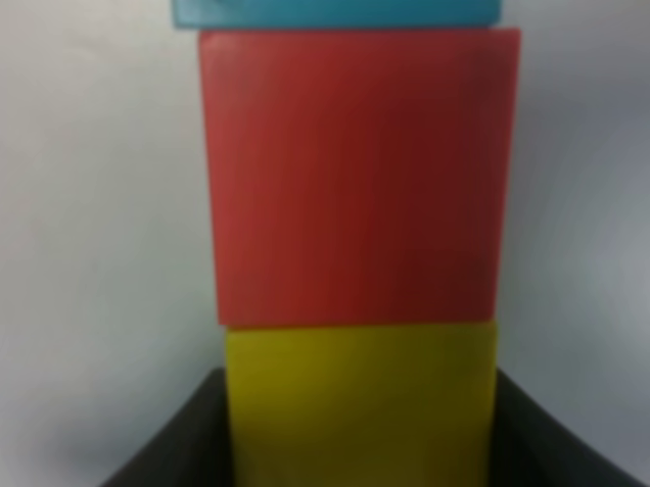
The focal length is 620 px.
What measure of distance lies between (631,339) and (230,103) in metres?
0.106

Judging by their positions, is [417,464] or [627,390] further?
[627,390]

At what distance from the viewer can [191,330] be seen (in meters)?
0.135

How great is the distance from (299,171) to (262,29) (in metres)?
0.021

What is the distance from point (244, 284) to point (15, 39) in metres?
0.064

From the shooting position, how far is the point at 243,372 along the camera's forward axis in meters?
0.106

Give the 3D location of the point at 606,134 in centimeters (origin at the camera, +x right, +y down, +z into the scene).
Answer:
(5.7, -2.2, 12.7)

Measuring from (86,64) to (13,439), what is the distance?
84 mm

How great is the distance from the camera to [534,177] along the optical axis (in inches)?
5.14

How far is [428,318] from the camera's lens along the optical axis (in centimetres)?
10.2

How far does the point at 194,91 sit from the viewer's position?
12.0 cm

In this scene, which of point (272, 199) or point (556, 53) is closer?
point (272, 199)

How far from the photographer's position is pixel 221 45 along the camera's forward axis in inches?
3.58

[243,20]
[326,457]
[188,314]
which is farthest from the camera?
[188,314]

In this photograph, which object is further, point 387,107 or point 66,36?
point 66,36

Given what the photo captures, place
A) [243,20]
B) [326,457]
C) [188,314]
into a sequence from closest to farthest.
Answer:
[243,20] < [326,457] < [188,314]

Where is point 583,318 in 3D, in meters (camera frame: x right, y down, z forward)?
(0.058, 0.017, 0.140)

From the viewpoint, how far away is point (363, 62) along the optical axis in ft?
0.302

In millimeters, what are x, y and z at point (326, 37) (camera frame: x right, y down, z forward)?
(0, -30, 92)

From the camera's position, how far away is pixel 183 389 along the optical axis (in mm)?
139

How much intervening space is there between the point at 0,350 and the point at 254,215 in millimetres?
73

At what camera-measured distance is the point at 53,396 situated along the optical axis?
0.451 feet

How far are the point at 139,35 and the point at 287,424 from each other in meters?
0.076
